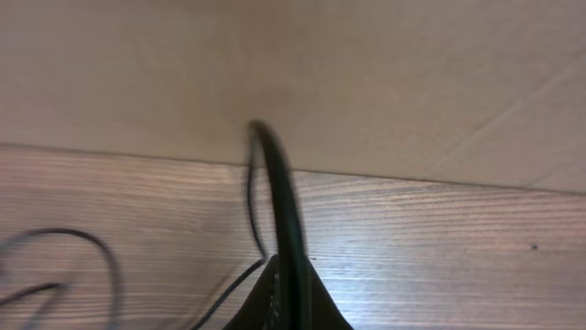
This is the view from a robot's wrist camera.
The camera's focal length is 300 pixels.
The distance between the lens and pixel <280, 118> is 26.6 centimetres.
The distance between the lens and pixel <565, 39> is 17.5 centimetres.
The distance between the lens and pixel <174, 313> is 29.3 centimetres.
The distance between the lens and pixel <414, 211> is 36.2 centimetres.
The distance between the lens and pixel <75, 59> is 21.1 centimetres.
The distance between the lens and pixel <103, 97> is 25.1 centimetres.
